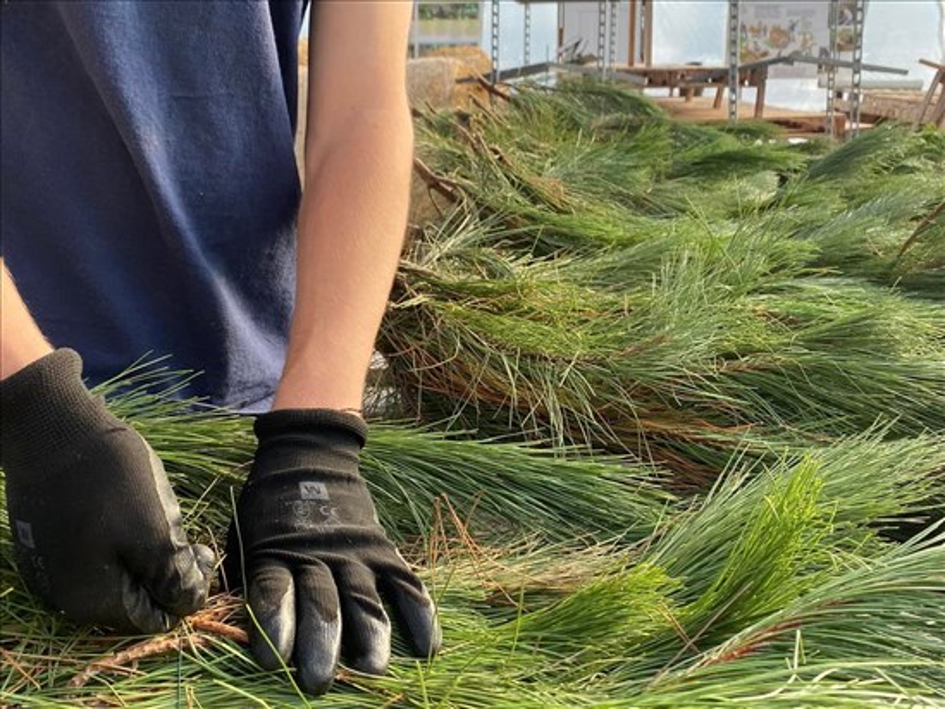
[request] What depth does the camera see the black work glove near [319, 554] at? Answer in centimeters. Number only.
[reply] 125.1
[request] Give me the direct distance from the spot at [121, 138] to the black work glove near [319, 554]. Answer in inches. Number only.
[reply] 23.7
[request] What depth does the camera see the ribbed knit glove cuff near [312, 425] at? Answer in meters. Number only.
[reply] 1.346
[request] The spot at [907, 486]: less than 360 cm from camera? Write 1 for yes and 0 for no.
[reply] 1
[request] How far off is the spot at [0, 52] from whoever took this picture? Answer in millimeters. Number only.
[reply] 1661
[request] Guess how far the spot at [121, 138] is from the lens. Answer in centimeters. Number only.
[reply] 168.6
